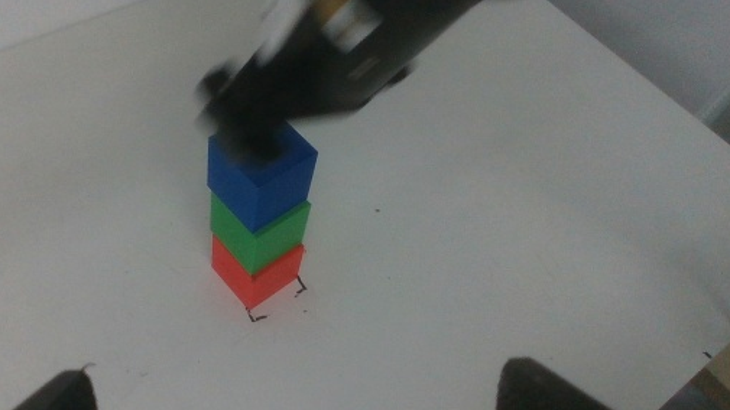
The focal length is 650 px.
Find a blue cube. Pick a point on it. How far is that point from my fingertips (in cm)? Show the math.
Where the fingertips would meet: at (302, 405), depth: about 11.9 cm
Blue cube: at (260, 189), depth: about 38.1 cm
Forward = object depth - fingertip depth = 38.1 - 11.9 = 26.2 cm
Right of the fingertips: about -1.6 cm
Down from the fingertips: about -6.3 cm
Total distance = sqrt(forward^2 + right^2 + down^2) = sqrt(26.2^2 + (-1.6)^2 + (-6.3)^2) = 27.0 cm
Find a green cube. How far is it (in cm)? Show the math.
Pixel: (256, 247)
Opposite edges: (213, 232), (301, 239)
Span in the image = sqrt((301 - 213)^2 + (239 - 232)^2) = 88 px
Real span: about 6.3 cm
Distance = focal length * real span / span in the image = 650 * 6.3 / 88 = 46.5 cm
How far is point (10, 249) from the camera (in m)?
0.520
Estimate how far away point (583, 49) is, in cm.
70.5
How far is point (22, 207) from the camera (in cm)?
54.2
